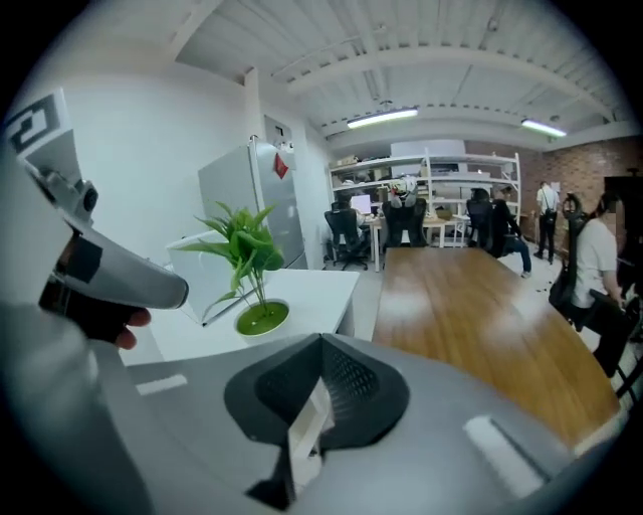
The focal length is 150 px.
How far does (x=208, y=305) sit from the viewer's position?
375mm

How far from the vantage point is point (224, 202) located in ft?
2.702
